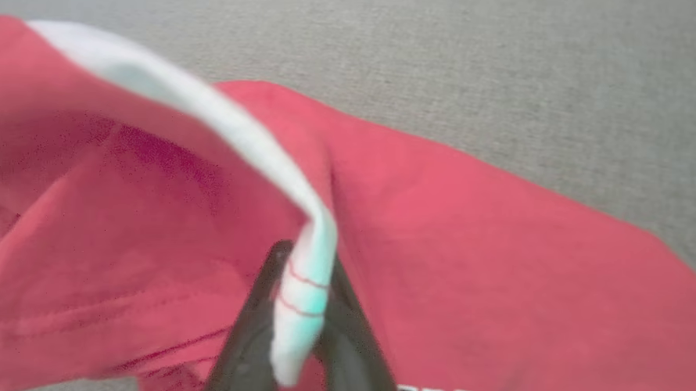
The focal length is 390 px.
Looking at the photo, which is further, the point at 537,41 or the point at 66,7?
the point at 66,7

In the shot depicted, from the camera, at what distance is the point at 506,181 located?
148 mm

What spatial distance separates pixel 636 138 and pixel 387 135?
0.089 m

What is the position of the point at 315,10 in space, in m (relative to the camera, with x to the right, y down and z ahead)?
(-0.019, -0.105, 0.226)

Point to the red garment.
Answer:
(499,260)

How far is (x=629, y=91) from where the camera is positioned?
0.163 m

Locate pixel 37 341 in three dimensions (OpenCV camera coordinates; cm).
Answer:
(-8.1, 3.8, 8.8)

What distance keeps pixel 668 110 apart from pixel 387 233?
114 millimetres

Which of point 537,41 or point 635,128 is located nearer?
point 635,128

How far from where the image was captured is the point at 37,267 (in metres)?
0.090

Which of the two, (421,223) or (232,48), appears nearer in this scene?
(421,223)

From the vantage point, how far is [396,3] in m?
0.217

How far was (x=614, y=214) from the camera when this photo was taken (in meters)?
0.138

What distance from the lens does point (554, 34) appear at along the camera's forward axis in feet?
0.609

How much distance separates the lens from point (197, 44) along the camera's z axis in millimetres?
228

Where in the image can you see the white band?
(234, 134)

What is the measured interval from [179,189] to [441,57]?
0.439 ft

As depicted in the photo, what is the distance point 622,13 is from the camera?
0.189m

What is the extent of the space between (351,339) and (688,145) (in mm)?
149
